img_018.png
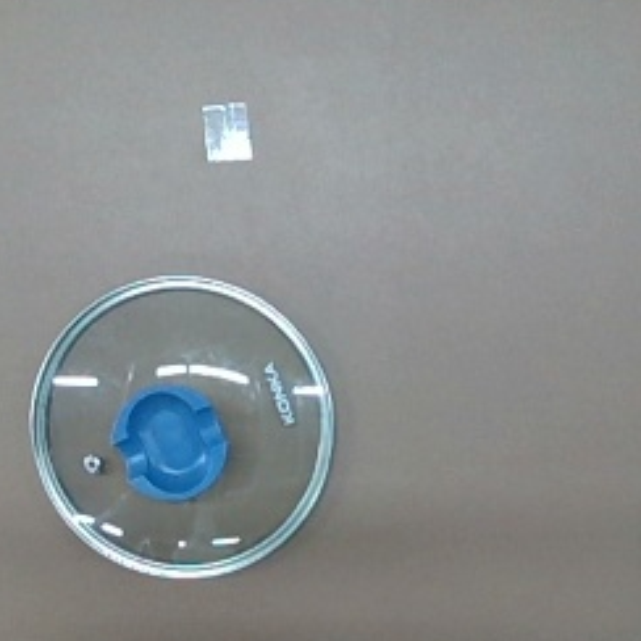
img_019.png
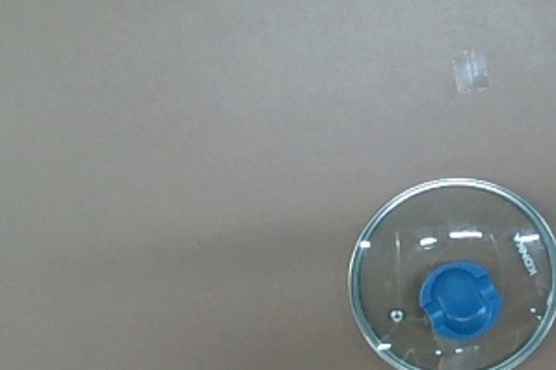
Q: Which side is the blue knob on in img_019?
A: right
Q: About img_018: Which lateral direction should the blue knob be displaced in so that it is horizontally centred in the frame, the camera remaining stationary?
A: right
